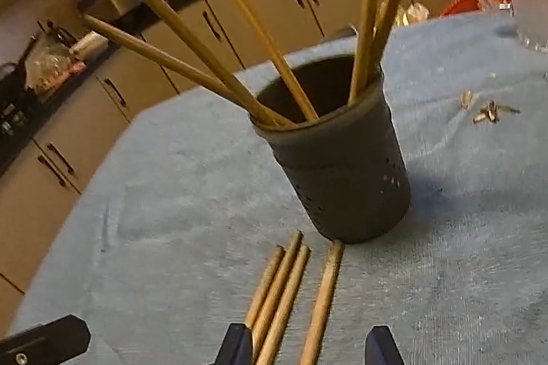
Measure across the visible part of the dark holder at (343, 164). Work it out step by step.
True span ~ 12.2 cm
Edge pixels: (308, 63), (353, 243)
Apparent span = sqrt((353 - 308)**2 + (243 - 63)**2) = 186 px
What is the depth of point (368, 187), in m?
0.231
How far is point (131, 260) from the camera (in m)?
0.351
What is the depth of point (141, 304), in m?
0.304
